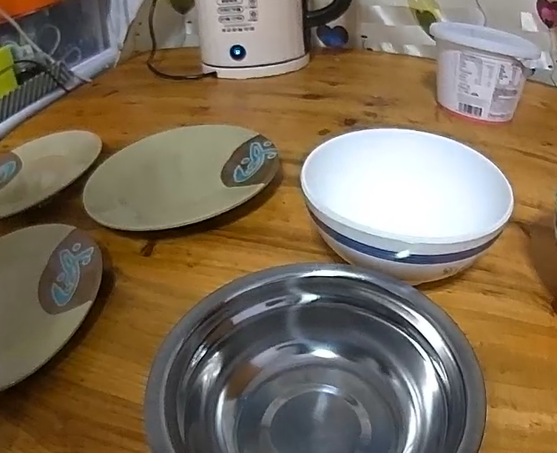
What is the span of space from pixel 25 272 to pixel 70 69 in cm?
61.6

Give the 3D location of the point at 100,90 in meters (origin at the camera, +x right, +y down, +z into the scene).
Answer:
(-0.251, -0.206, 0.604)

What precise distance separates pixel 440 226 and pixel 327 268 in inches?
3.17

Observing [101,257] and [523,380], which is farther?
[101,257]

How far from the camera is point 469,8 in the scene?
1.997 feet

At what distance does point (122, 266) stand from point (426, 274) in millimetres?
189

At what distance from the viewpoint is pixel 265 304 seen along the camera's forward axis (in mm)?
205

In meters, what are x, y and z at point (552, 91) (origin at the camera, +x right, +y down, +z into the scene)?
(0.386, -0.219, 0.557)

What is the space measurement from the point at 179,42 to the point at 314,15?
13.19 inches

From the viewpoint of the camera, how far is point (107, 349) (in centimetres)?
23.1

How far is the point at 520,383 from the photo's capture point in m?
0.194

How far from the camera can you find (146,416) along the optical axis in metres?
0.153

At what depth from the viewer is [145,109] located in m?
0.508

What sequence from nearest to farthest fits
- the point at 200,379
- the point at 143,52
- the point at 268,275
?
1. the point at 200,379
2. the point at 268,275
3. the point at 143,52

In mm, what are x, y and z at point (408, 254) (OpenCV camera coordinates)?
(58, 12, 198)

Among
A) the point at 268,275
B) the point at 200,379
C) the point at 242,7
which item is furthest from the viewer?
the point at 242,7

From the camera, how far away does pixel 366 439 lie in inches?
6.98

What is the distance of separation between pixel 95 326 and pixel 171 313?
47mm

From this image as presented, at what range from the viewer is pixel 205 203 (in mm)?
318

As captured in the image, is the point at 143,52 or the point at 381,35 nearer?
the point at 381,35

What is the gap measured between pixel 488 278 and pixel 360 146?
11.1 centimetres

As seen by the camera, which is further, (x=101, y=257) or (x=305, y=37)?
(x=305, y=37)

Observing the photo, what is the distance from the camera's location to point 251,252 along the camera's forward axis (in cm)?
28.6
